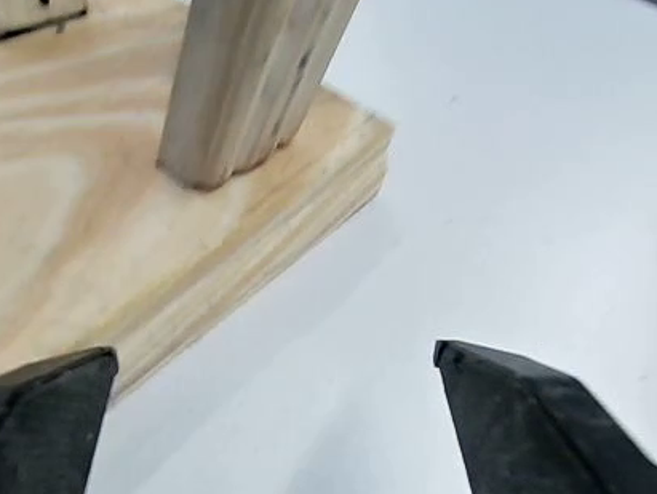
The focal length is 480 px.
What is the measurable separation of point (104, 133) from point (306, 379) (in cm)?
10.4

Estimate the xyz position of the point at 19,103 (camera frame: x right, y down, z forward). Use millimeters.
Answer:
(-104, -48, 163)

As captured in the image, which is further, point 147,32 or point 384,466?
point 147,32

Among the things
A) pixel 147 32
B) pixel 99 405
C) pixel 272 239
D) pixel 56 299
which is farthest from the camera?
pixel 147 32

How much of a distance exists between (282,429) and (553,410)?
8.5cm

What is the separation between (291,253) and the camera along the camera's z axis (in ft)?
0.57

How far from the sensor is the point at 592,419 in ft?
0.21

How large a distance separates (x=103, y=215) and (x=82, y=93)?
0.06 meters

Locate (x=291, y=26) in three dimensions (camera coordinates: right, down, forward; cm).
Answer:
(-1.0, -5.5, 13.0)

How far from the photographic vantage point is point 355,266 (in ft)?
0.59

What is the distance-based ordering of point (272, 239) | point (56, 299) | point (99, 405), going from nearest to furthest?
point (99, 405) → point (56, 299) → point (272, 239)

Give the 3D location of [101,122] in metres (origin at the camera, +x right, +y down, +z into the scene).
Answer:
(-0.076, -0.042, 0.164)

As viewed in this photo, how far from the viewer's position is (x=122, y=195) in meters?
0.14

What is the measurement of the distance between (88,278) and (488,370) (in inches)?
3.84

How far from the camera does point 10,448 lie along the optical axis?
6.0 cm

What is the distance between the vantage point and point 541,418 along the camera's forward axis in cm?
6.5

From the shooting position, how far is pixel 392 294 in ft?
0.57

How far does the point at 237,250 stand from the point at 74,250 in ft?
0.14

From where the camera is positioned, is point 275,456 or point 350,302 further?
point 350,302

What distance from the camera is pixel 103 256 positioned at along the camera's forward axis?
126 mm

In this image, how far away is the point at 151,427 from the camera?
12.7 centimetres

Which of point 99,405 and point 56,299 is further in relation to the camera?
point 56,299

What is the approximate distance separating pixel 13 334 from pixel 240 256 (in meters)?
0.06
